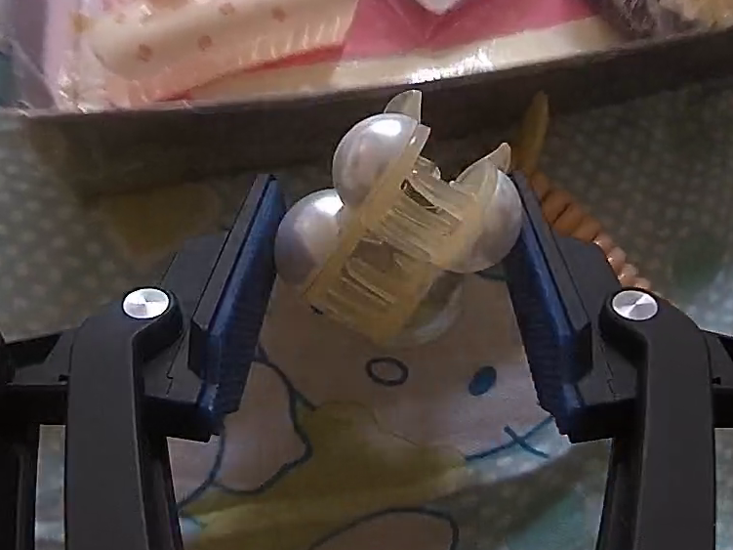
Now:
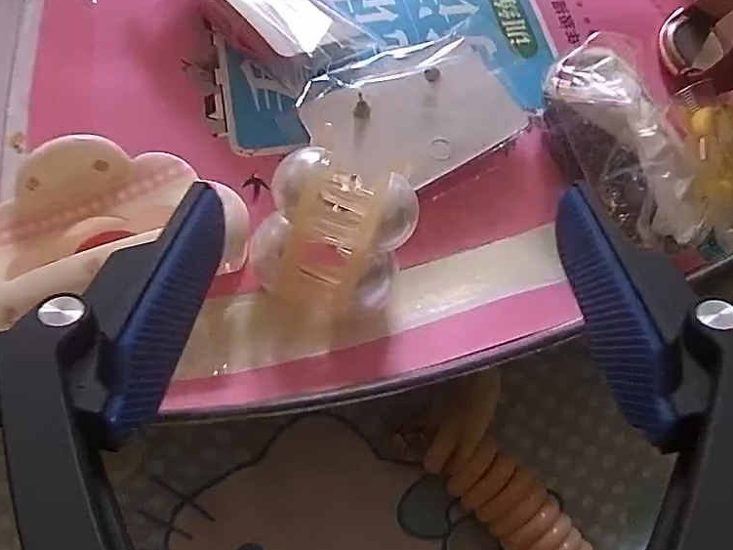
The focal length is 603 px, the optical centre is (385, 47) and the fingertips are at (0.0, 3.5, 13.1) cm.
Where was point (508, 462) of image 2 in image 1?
[559, 200]
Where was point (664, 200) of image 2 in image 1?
out of view
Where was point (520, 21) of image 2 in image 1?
out of view
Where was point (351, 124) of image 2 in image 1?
out of view
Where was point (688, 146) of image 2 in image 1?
out of view
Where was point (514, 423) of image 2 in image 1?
[568, 166]
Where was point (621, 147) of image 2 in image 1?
out of view
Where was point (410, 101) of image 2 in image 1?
out of view
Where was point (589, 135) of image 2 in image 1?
out of view
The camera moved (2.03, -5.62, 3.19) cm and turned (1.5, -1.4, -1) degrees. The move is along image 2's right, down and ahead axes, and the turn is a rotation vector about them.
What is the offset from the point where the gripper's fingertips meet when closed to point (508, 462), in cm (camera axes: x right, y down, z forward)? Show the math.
Match in image 1: (559, 200)
Lens distortion: too large to triangulate
Estimated depth ≈ 11.6 cm
Right of the camera ≈ 2.9 cm
Down from the camera ≈ 9.9 cm
Offset = (right, down, depth) - fingertips = (2.9, 9.9, 11.6) - (0.0, 3.5, 13.1) = (2.9, 6.4, -1.5) cm
Is that point where the fingertips would close? no
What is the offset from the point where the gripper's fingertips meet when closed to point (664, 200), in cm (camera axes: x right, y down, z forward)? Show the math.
Match in image 1: out of view, so can't triangulate
Estimated depth ≈ 15.1 cm
Right of the camera ≈ 7.7 cm
Down from the camera ≈ 4.3 cm
Offset = (right, down, depth) - fingertips = (7.7, 4.3, 15.1) - (0.0, 3.5, 13.1) = (7.7, 0.8, 2.0) cm
Is that point where the fingertips would close? no
